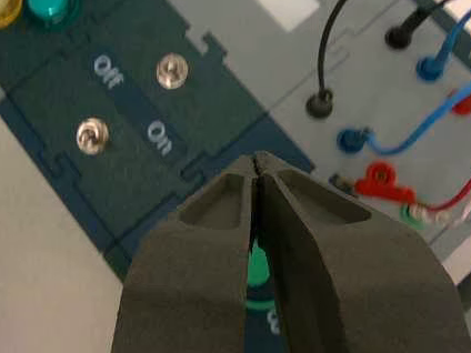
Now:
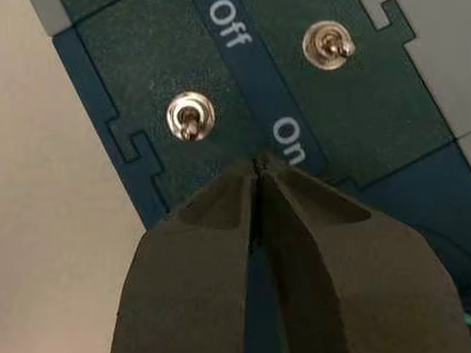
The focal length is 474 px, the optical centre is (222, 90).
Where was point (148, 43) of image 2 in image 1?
[57, 95]
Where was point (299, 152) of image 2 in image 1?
[167, 143]
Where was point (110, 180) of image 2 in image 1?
[46, 192]
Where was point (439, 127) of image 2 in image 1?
[254, 106]
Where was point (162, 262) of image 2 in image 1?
on the gripper
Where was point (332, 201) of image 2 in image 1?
on the gripper
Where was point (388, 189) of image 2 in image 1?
[230, 154]
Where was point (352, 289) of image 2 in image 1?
on the gripper
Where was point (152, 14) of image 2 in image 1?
[57, 76]
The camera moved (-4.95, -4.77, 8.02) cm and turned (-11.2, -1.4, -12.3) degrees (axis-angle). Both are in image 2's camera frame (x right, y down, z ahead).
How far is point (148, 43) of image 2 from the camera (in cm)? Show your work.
Same point in image 1: (57, 95)
Lens distortion: small
Corrected for the turn = (57, 95) rotated by (11.2, 1.4, 12.3) degrees = (79, -33)
Disparity in y = -33 - 43 = -76 px
Pixels from centre = -33 - 90 = -123 px
Depth = (focal length · move down - pixels from centre · move ahead) / disparity = (474 · (-4.77) - (-123) · 8.02) / (-76) = (-2260.98 - (-986.46)) / (-76) = -1274.52 / (-76) = 16.8 cm
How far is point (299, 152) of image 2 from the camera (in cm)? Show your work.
Same point in image 1: (167, 143)
Lens distortion: small
Corrected for the turn = (167, 143) rotated by (11.2, 1.4, 12.3) degrees = (179, 39)
Disparity in x = 179 - 299 = -120 px
Pixels from centre = 179 - 222 = -43 px
Depth = (focal length · move right - pixels from centre · move ahead) / disparity = (474 · (-4.95) - (-43) · 8.02) / (-120) = (-2346.3 - (-344.86)) / (-120) = -2001.44 / (-120) = 16.7 cm
